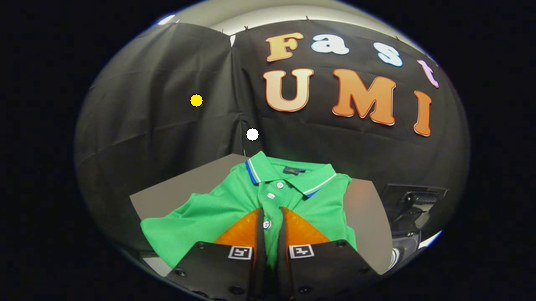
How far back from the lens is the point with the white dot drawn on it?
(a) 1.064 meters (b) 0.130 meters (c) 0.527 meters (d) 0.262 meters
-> a
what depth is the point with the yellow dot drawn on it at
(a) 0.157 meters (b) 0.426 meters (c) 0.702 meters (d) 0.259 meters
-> c
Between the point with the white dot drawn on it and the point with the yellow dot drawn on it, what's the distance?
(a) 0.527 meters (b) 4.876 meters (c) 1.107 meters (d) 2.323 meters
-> a
